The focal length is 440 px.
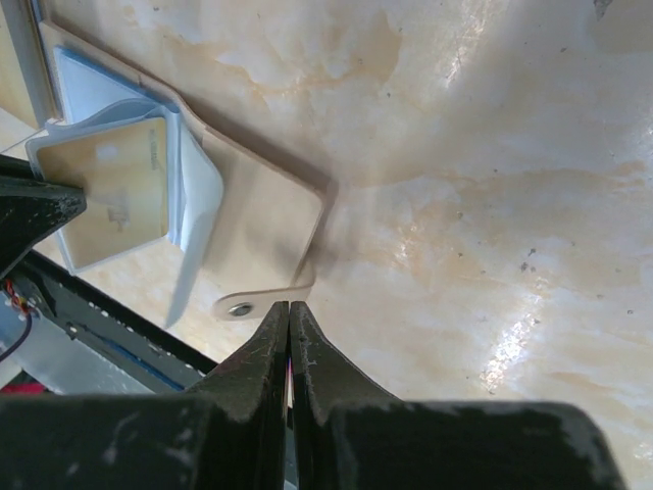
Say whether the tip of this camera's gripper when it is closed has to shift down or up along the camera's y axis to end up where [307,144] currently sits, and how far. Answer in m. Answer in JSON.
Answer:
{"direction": "up", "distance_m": 0.060}

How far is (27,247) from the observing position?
0.573 feet

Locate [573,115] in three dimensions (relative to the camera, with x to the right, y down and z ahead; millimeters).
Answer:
(66, -35, 122)

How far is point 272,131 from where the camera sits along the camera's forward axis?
0.176m

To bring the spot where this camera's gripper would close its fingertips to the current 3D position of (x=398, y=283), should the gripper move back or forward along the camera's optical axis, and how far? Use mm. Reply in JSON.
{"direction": "forward", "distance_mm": 46}

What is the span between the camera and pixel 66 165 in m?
0.175

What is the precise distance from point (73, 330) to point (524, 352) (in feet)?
1.625

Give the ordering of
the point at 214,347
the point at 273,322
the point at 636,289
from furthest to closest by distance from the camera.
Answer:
the point at 214,347 → the point at 636,289 → the point at 273,322

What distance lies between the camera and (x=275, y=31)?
148 millimetres

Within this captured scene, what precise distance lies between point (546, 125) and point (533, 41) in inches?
0.91

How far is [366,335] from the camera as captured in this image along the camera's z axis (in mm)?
230

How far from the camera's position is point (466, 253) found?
0.548ft

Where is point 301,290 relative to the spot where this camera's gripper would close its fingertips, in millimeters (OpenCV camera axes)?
(-1, 1, 73)

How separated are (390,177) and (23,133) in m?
0.258

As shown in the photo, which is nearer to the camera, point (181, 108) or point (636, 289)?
point (636, 289)

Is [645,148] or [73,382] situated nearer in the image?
[645,148]

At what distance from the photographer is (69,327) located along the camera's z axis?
49.6cm

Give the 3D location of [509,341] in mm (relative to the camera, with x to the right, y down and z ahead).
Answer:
(75, 39, 184)

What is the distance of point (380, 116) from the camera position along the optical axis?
0.491 ft

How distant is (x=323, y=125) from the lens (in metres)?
0.162

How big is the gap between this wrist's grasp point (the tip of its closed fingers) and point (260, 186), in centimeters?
6.5

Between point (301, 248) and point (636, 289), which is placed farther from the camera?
point (301, 248)

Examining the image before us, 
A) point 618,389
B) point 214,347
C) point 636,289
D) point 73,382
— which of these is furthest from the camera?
point 73,382

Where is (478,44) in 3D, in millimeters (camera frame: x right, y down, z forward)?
(41, -54, 122)

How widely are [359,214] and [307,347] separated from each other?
9.0 cm

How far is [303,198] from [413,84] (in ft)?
0.219

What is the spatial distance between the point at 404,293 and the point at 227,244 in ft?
0.315
